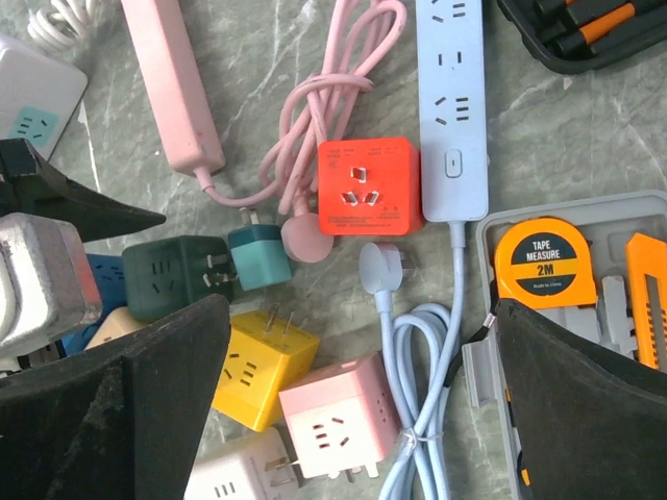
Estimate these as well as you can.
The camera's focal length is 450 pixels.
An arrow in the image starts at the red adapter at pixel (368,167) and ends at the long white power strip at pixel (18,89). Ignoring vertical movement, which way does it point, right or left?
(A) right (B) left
(B)
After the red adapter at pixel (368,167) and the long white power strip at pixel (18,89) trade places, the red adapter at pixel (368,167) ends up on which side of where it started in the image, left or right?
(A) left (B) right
(A)
